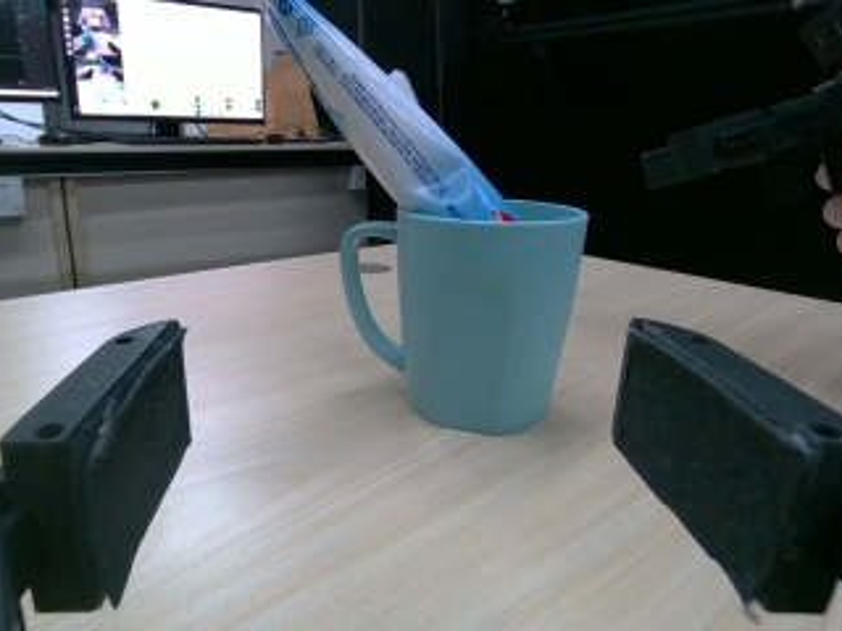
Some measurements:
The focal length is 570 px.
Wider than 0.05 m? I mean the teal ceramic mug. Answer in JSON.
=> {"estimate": true}
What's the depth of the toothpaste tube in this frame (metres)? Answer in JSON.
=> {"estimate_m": 0.261}
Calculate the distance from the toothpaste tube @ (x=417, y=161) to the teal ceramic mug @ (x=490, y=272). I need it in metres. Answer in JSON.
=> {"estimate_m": 0.063}
